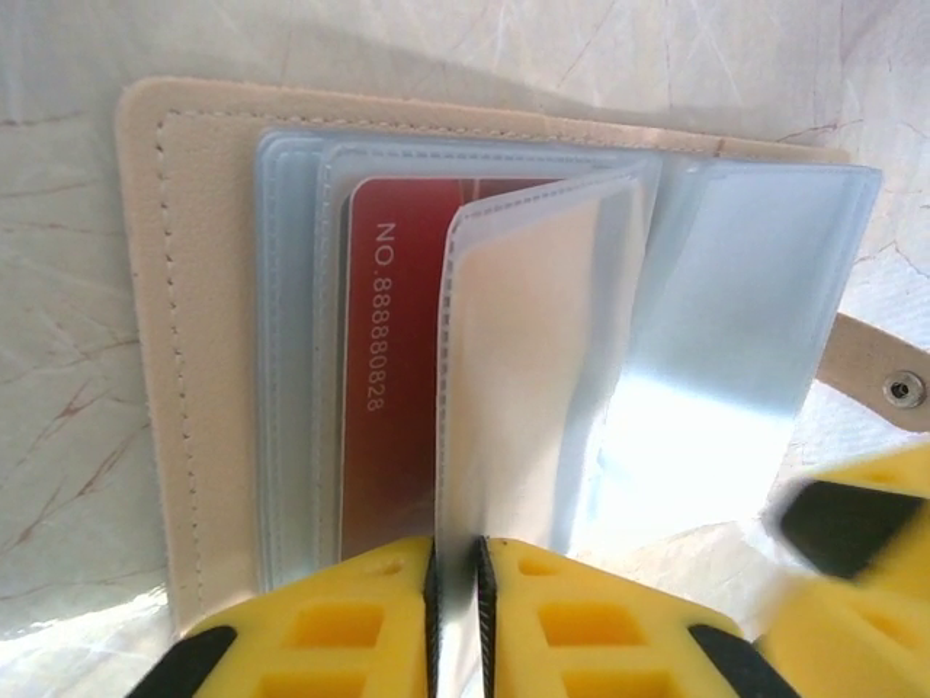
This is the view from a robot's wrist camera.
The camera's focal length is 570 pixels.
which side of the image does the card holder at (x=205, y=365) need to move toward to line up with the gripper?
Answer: right
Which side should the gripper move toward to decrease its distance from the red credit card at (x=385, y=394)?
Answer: left
